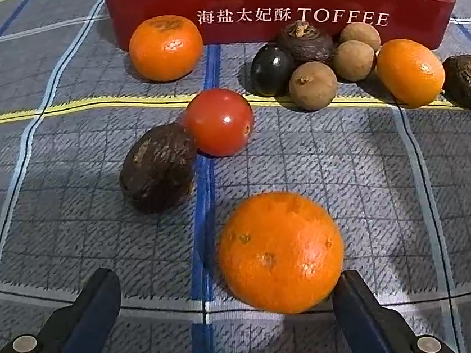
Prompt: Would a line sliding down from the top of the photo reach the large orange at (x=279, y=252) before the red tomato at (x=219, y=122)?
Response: no

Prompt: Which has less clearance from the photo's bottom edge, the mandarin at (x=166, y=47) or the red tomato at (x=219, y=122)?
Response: the red tomato

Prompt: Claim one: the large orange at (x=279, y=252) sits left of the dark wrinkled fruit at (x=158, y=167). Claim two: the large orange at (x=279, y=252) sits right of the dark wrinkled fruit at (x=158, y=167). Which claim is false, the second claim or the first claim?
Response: the first claim

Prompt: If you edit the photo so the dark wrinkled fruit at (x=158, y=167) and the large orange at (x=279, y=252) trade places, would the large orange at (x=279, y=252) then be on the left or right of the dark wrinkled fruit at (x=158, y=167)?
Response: left

